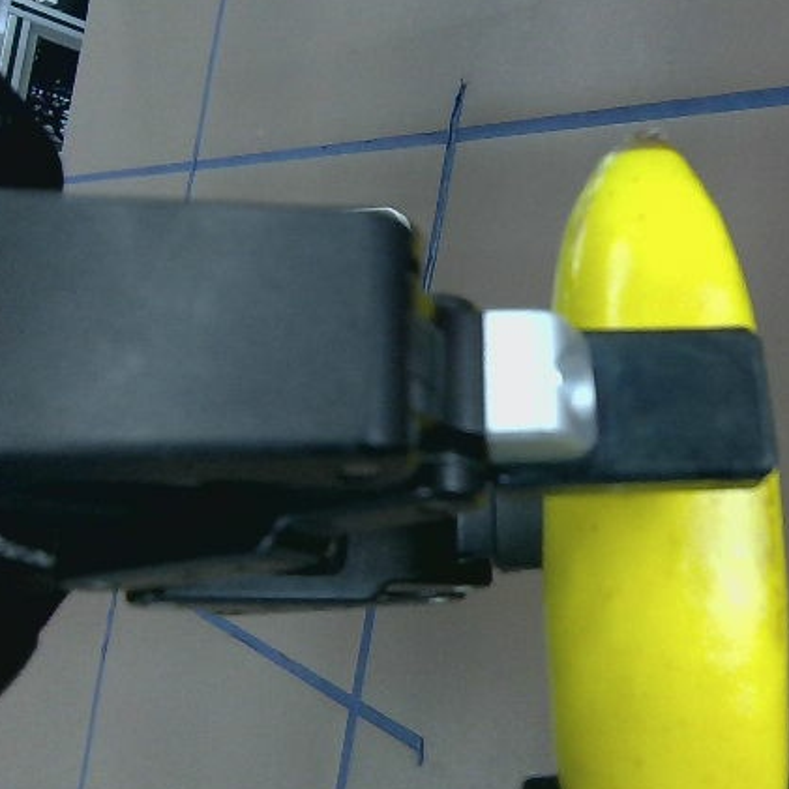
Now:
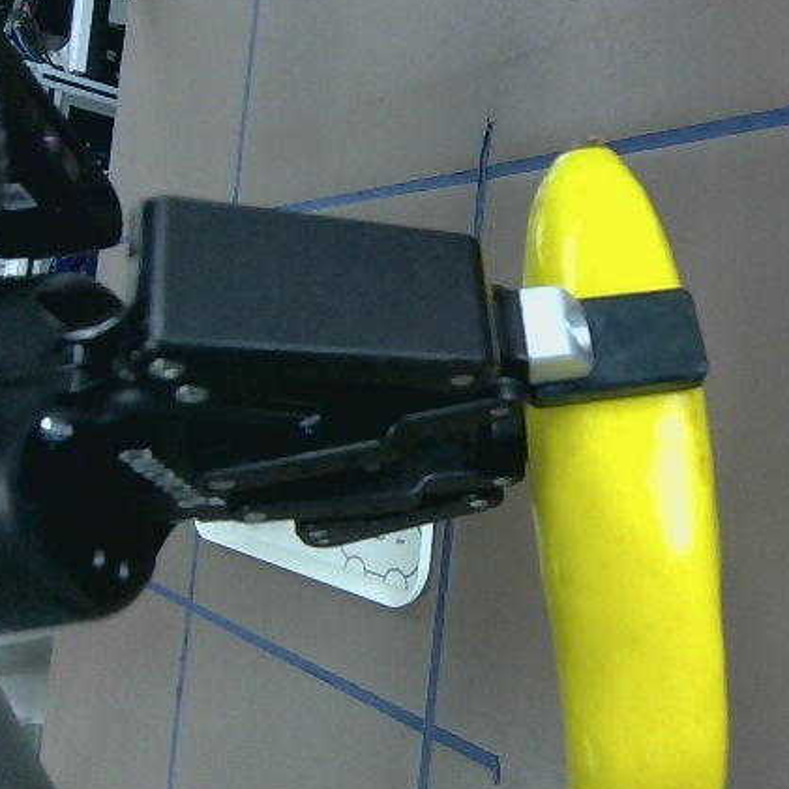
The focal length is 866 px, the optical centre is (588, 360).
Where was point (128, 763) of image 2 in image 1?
[48, 719]
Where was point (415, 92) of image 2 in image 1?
[389, 47]
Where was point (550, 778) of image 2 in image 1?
[474, 765]
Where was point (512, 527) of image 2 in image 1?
hidden
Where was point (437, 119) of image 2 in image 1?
[410, 76]
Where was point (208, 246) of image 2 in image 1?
moved
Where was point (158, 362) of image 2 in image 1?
moved
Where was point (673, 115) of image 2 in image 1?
[652, 89]
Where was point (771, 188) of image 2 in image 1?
[746, 172]
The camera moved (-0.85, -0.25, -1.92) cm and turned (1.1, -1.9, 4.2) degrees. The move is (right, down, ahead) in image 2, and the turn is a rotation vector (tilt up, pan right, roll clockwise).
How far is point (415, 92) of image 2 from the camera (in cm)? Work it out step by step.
Same point in image 1: (389, 47)
Lens distortion: small
Without the rotation = (389, 47) rotated by (-1.1, 1.9, -4.2) degrees = (399, 82)
Disparity in x = 399 − 415 = -16 px
Pixels from centre = 399 − 588 = -189 px
Depth = (focal length × move right − pixels from centre × move ahead) ÷ disparity = (866 × (-0.85) − (-189) × (-1.92)) ÷ (-16) = (-736.1 − 362.88) ÷ (-16) = -1098.98 ÷ (-16) = 68.7 cm
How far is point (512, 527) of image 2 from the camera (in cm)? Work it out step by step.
Same point in image 1: hidden, so can't triangulate
Depth by eye ≈ 57.4 cm
